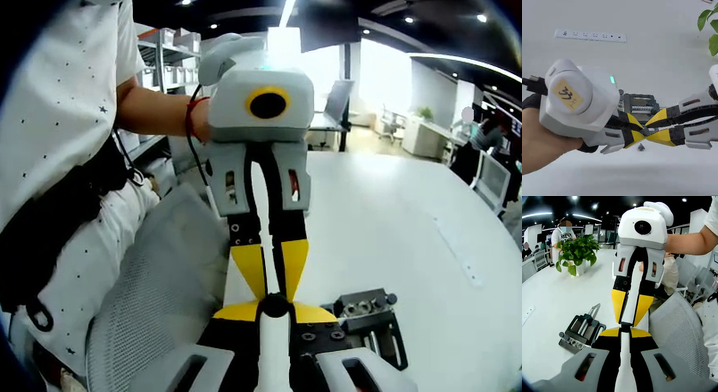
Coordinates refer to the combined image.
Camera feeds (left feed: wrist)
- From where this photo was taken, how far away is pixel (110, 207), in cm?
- Close to 16.0 cm.
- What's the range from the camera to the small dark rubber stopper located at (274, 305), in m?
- It's about 0.111 m away.
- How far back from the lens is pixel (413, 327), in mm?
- Maybe 188 mm.
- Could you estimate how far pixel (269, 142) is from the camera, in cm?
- 15.2 cm, roughly.
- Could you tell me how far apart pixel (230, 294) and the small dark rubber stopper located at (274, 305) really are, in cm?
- About 22.0 cm.
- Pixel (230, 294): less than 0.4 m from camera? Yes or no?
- Yes
